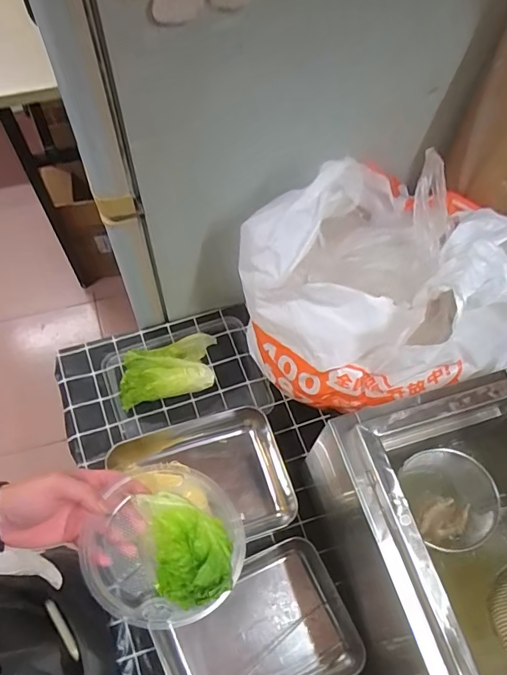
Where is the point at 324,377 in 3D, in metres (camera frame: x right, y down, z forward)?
(0.091, 0.060, 0.611)

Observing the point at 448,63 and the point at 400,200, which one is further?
the point at 400,200

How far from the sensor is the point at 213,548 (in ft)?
1.42

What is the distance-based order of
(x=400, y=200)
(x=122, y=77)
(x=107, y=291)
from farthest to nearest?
1. (x=107, y=291)
2. (x=400, y=200)
3. (x=122, y=77)

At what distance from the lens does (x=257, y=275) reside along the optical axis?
599 mm

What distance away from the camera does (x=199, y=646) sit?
22.63 inches

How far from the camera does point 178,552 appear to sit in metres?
0.44

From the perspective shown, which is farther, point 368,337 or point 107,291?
point 107,291

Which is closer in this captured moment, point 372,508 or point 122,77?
point 372,508

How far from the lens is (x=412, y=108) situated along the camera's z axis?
66.6 centimetres

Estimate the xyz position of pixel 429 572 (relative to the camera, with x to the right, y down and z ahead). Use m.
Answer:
(0.171, 0.230, 0.417)

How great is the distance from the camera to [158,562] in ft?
1.41

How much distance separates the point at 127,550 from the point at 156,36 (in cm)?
48.3

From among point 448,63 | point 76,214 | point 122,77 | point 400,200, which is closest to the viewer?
point 122,77

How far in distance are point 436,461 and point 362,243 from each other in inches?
10.95

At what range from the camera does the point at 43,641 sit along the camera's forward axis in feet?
1.22

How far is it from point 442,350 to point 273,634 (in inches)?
17.54

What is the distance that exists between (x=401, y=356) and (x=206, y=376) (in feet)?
1.13

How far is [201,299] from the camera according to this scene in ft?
2.73

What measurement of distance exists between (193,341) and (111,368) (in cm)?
14.7

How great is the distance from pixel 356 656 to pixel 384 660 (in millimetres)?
50

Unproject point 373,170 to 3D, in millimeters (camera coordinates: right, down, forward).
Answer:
(154, -202, 672)

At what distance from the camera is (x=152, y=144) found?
622 millimetres
